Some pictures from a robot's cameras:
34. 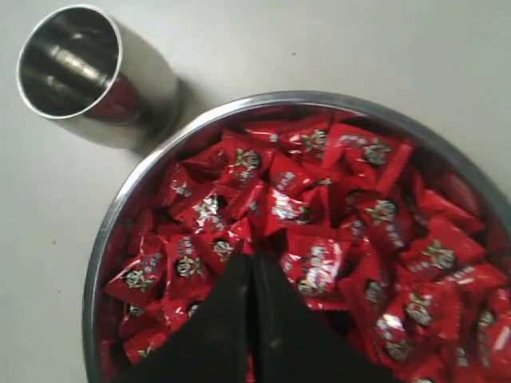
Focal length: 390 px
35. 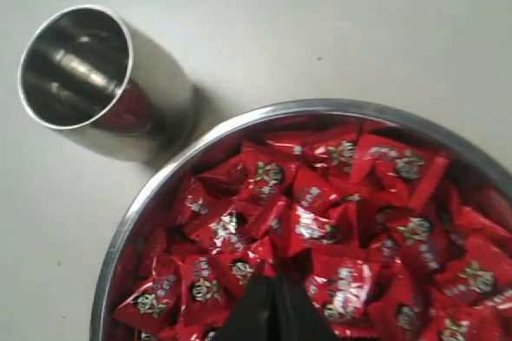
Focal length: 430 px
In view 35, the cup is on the left.
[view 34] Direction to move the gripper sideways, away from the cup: right.
